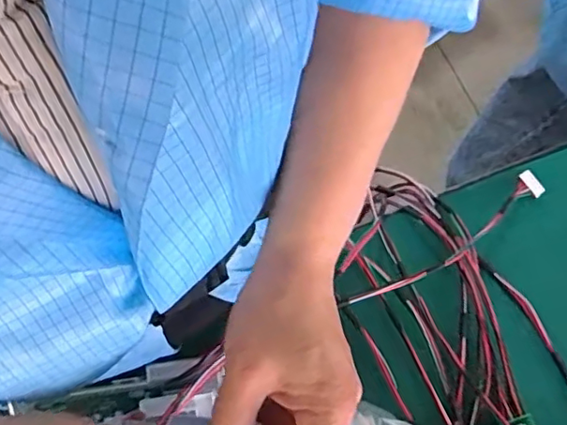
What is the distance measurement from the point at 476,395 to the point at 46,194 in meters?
0.38

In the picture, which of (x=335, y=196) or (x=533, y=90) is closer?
(x=335, y=196)

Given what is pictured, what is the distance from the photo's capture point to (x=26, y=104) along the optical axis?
0.14m

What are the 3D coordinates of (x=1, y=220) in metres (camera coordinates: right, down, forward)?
(-0.085, 0.003, 0.167)

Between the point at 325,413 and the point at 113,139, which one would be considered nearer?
the point at 113,139

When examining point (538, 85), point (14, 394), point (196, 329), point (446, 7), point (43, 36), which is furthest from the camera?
point (538, 85)

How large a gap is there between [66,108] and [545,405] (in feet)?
1.43

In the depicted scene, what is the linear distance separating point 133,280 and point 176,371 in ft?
0.58

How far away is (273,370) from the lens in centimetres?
25.8

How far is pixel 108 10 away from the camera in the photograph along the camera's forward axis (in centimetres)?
12.7

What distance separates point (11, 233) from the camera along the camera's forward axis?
0.569 feet

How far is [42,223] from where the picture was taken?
0.578 feet

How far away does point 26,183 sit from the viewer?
0.16 metres

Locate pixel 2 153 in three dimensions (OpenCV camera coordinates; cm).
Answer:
(-7.5, -1.6, 14.8)

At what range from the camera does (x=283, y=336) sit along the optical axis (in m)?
0.26

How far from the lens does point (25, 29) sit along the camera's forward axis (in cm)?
13.5

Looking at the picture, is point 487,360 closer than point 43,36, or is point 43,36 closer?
point 43,36

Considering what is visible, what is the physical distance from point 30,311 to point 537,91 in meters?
0.94

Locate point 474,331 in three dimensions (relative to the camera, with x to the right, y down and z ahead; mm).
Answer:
(154, 97, 457)

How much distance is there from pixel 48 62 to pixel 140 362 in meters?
0.28

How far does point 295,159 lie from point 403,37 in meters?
0.09

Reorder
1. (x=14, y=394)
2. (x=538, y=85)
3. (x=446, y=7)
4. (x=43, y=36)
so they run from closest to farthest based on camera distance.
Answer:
(x=43, y=36) → (x=14, y=394) → (x=446, y=7) → (x=538, y=85)

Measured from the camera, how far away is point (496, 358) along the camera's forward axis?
0.45 meters
